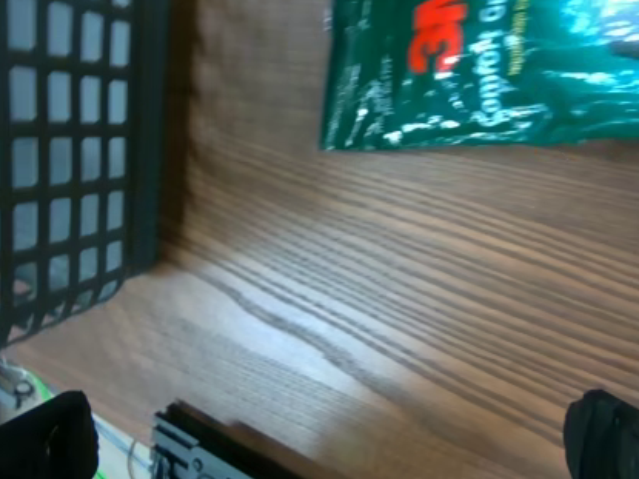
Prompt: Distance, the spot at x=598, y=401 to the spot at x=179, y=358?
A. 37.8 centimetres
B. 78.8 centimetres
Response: A. 37.8 centimetres

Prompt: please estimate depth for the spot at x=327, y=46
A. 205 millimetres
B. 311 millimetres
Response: B. 311 millimetres

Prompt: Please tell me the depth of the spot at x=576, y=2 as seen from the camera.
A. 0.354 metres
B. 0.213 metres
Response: B. 0.213 metres

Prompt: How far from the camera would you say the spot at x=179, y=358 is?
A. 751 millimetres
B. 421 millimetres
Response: B. 421 millimetres

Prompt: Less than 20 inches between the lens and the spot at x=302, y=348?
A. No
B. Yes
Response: B. Yes

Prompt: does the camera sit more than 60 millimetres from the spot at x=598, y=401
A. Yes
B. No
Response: A. Yes

